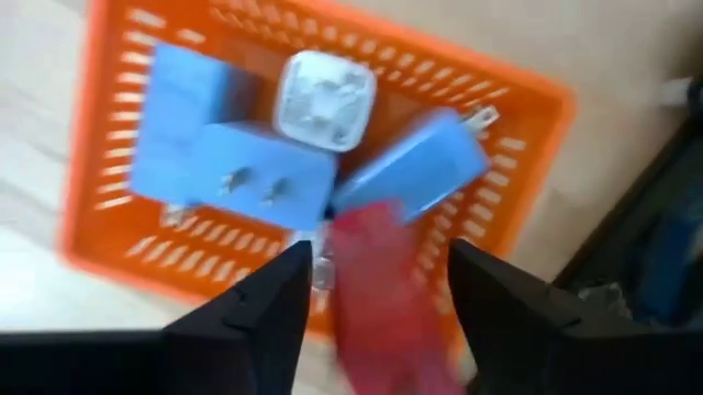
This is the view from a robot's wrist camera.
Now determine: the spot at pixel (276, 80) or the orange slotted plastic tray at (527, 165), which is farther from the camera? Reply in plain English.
Comparing the spot at pixel (276, 80) with the orange slotted plastic tray at (527, 165), the object at greater depth is the spot at pixel (276, 80).

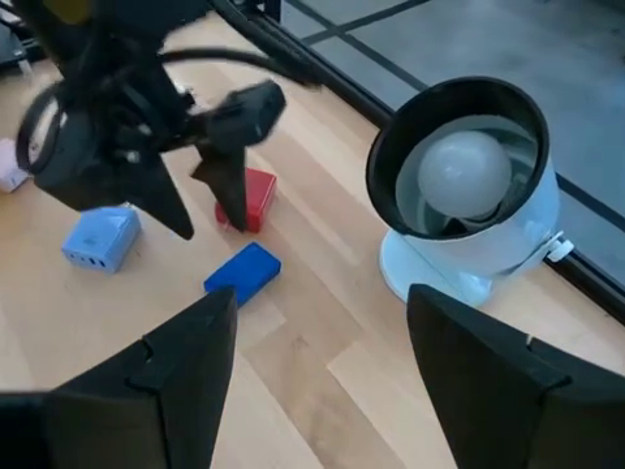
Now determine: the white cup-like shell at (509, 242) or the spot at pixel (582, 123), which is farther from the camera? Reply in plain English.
Comparing the white cup-like shell at (509, 242) with the spot at pixel (582, 123), the object at greater depth is the spot at pixel (582, 123).

